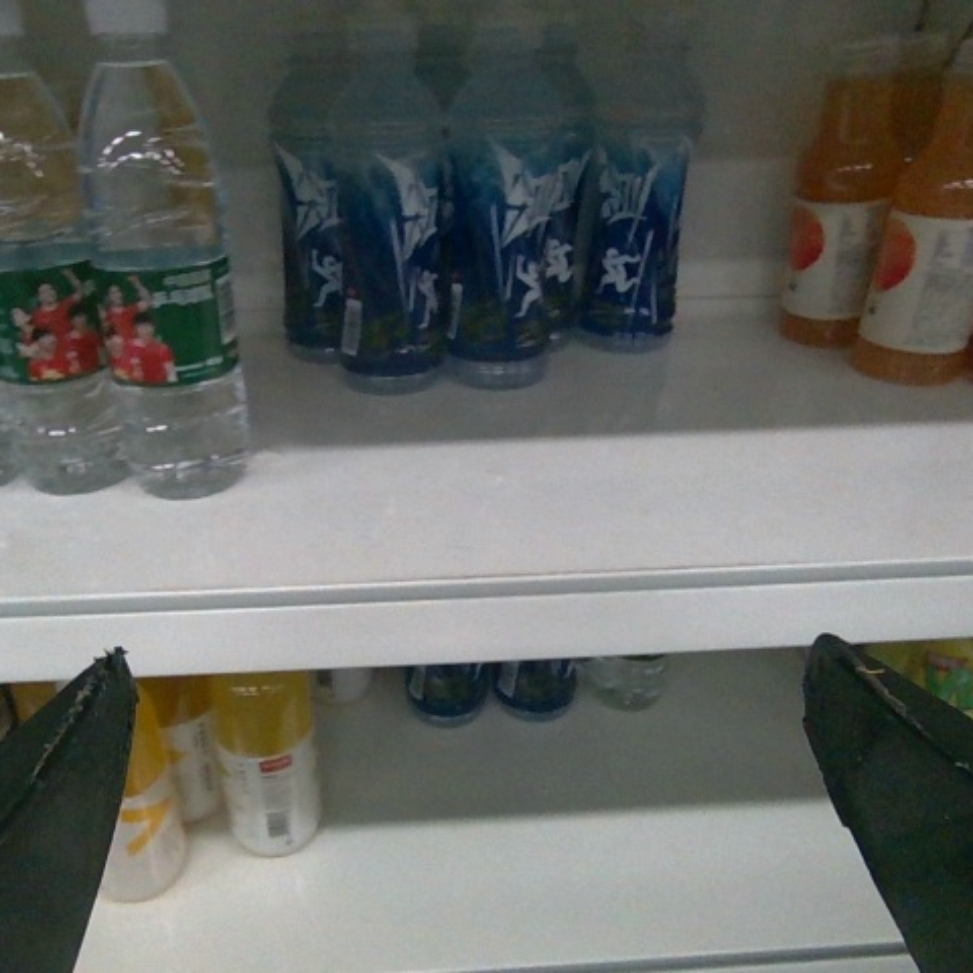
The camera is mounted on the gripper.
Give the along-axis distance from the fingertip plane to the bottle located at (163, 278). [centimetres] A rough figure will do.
Around 28 centimetres.
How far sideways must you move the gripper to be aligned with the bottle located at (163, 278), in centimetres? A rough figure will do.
Left: 11 centimetres.
